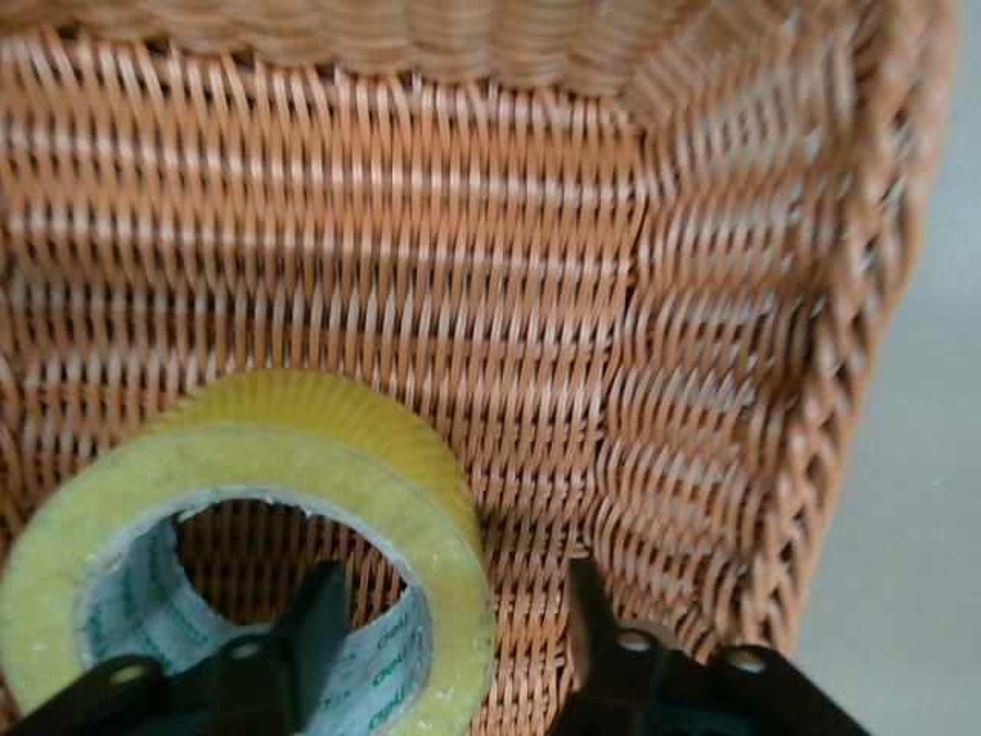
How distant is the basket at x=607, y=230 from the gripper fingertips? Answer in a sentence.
The separation between the fingertips and the basket measures 11.0 centimeters.

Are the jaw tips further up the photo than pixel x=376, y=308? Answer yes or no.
No.

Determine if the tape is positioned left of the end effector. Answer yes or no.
yes

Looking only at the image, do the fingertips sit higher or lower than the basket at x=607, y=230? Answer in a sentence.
In the image, the fingertips appear lower than the basket at x=607, y=230.

